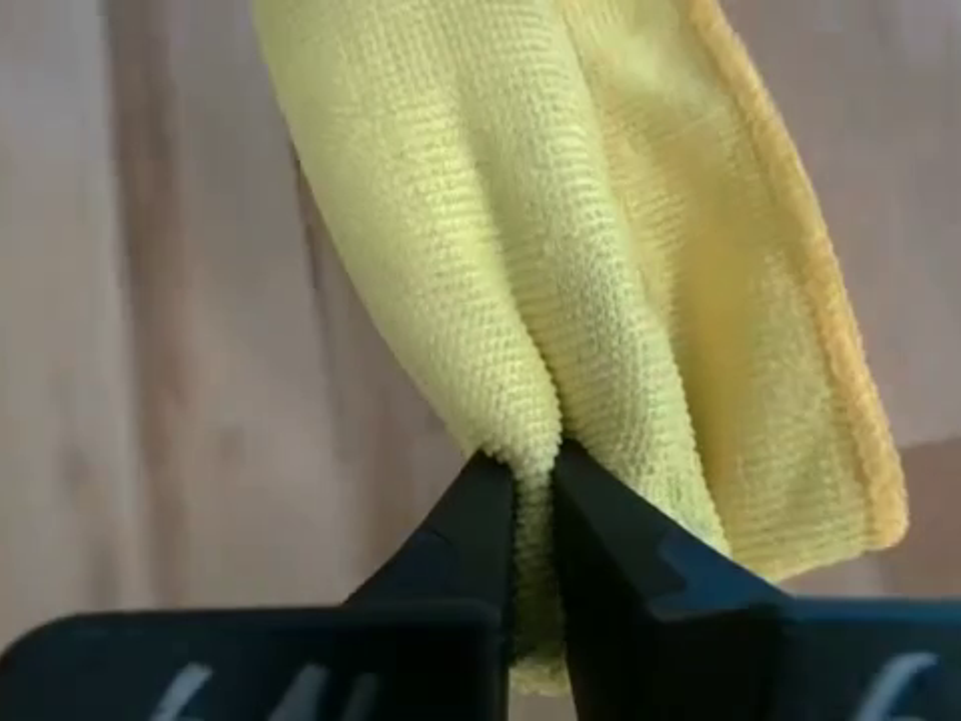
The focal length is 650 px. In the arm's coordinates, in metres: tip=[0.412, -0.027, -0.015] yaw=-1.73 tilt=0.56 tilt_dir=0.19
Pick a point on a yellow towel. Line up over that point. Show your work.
Yellow towel: pixel (525, 411)
Going straight down, the gripper lands at: (526, 473)
Offset right in the picture ≈ 0.002 m
Offset up in the picture ≈ 0.009 m
Picture right, in the arm's axes = (cos(yaw), sin(yaw)) = (cos(-1.73), sin(-1.73)) = (-0.159, -0.987)
Picture up, in the arm's axes = (-sin(yaw), cos(yaw)) = (0.987, -0.159)
Move = offset right × picture right + offset up × picture up = 0.002 × (-0.159, -0.987) + 0.009 × (0.987, -0.159) = (0.009, -0.003) m
Target = tip + move = (0.412, -0.027) + (0.009, -0.003) = (0.421, -0.030) m
Length of the move = √(0.009² + (-0.003)²) = 0.009 m
Lined up to begin with (within 0.02 m)? 0.009 < 0.02, so yes
